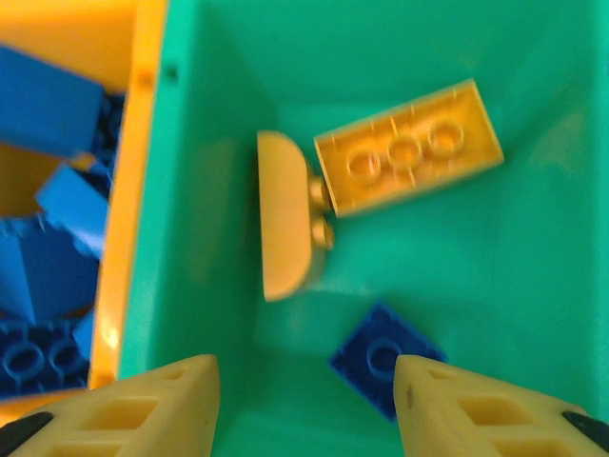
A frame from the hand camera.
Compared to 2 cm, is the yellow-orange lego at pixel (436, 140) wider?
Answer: yes
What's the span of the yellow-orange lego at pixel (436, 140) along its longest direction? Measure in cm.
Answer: 6.1 cm
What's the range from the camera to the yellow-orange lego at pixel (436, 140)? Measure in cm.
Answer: 13.6 cm
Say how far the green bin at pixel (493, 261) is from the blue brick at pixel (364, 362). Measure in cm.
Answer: 6.5 cm
